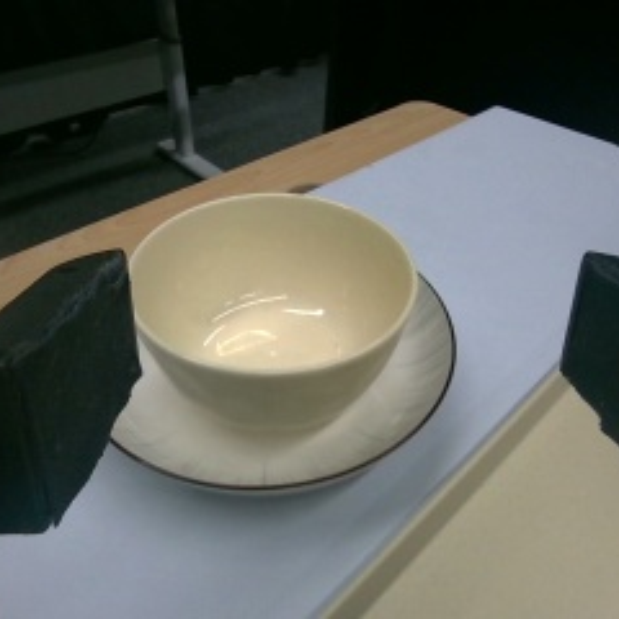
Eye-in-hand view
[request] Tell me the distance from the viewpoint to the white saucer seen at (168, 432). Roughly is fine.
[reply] 25 cm
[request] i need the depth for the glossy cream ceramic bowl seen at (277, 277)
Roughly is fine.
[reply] 30 cm
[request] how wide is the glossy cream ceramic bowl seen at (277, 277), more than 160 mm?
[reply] no
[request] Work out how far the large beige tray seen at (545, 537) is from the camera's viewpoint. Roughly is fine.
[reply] 22 cm
